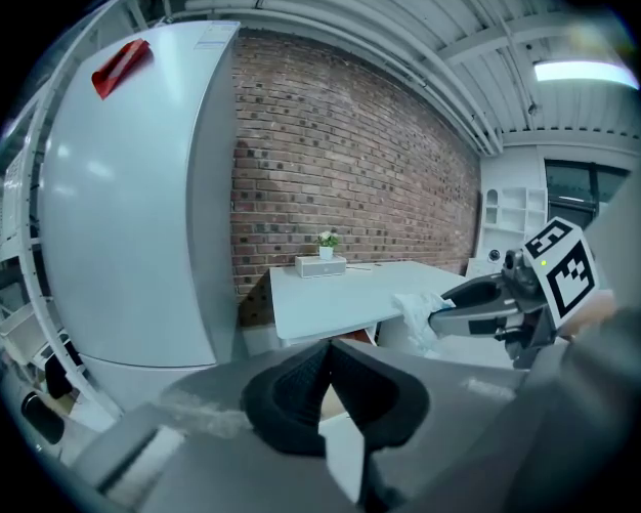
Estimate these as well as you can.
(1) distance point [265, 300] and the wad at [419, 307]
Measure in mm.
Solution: Around 886 mm.
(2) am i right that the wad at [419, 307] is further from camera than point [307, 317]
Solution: No
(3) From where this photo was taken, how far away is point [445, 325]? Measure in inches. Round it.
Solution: It's 5 in away.
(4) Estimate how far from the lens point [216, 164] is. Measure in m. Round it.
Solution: Depth: 0.37 m.
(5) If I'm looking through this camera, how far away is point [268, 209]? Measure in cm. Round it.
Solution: Close to 80 cm.
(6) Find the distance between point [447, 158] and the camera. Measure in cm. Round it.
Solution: 126 cm.
